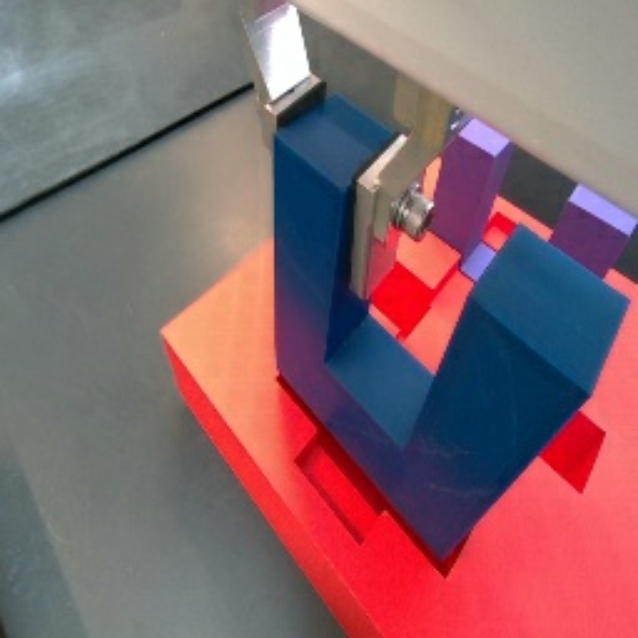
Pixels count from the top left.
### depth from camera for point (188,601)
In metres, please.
roughly 0.199 meters

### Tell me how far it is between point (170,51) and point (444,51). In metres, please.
roughly 0.427 meters

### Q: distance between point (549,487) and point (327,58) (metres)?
roughly 0.397 meters

